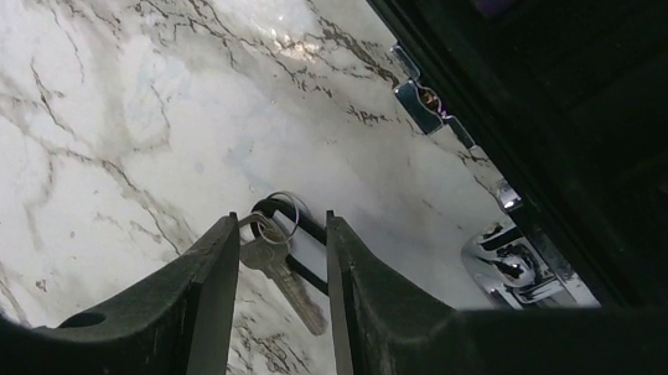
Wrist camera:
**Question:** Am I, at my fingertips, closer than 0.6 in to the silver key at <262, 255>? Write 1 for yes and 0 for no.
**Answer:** 0

